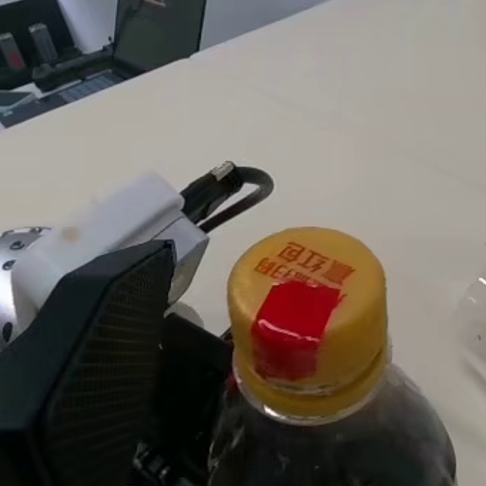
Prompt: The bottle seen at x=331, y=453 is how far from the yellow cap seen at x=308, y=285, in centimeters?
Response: 3.5 centimeters

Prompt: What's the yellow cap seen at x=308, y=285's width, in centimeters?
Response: 2.5 centimeters

